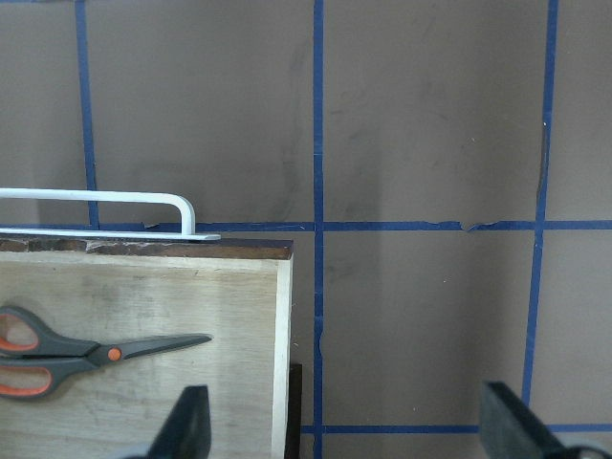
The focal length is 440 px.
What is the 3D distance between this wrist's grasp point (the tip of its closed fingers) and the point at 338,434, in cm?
39.9

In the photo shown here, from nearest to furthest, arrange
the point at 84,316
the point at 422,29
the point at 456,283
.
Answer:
1. the point at 84,316
2. the point at 422,29
3. the point at 456,283

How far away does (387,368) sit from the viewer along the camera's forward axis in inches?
19.75

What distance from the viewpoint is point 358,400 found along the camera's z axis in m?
0.508

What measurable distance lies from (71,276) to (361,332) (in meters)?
0.297

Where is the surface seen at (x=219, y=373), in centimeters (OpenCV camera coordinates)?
(-7.5, 12.0, 36.2)

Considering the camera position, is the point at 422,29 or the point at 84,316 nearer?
the point at 84,316

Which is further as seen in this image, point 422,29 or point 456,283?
point 456,283

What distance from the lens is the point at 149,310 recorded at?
0.359m

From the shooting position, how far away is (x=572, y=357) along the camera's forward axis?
0.497m

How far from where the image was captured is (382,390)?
1.659 ft

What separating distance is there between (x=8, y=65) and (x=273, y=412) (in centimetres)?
44.1

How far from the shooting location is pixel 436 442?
0.514 meters

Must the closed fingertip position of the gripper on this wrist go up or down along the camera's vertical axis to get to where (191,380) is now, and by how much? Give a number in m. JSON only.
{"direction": "down", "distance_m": 0.066}

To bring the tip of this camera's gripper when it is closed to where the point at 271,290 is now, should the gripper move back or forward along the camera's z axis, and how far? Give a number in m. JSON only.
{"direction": "forward", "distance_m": 0.192}

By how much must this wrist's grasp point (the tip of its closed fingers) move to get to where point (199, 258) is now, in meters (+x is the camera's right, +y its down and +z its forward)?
(-0.088, -0.038, 0.143)

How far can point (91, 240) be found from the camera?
1.023 feet

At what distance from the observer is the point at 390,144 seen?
466 millimetres

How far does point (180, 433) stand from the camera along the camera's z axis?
11.4cm

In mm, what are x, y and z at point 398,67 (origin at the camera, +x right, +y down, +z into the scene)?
(89, -164, 454)

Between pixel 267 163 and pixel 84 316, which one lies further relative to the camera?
pixel 267 163

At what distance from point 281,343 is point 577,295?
34.8 cm

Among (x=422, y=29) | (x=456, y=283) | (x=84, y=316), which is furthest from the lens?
(x=456, y=283)

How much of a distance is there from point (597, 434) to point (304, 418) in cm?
34.1

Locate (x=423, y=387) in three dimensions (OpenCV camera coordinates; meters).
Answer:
(0.127, 0.184, 0.505)

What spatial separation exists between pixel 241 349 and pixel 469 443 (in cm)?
32.4

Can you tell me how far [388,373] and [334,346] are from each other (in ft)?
0.229
